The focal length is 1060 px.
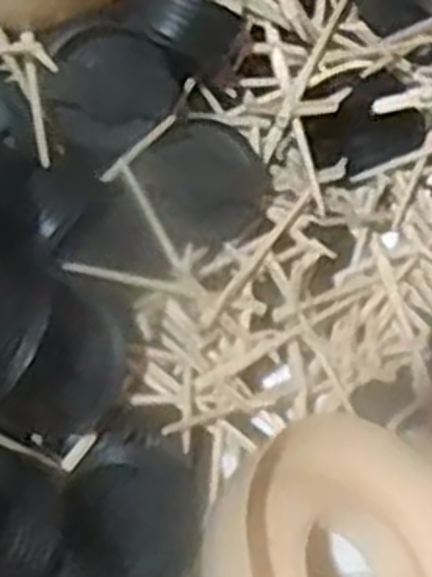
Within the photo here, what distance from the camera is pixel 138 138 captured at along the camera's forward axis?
574mm

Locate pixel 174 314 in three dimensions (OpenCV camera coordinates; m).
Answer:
(-0.022, 0.014, 0.580)

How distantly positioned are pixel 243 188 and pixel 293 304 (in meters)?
0.072

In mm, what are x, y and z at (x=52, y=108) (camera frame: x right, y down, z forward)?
(-86, -95, 565)

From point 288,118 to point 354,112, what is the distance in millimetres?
56

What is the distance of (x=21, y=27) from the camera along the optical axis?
0.572 m

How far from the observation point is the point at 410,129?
0.635m

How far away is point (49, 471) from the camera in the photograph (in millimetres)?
523

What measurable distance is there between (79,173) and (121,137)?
3.0 cm

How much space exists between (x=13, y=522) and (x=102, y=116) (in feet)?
0.711

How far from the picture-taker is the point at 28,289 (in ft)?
1.712

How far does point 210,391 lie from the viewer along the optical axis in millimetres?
552

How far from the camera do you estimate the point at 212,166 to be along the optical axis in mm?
585

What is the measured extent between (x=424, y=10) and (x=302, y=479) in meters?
0.292

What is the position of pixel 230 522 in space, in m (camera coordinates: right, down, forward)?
(0.008, 0.114, 0.517)

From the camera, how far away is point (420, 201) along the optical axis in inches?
24.68

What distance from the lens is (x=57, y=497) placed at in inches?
20.28
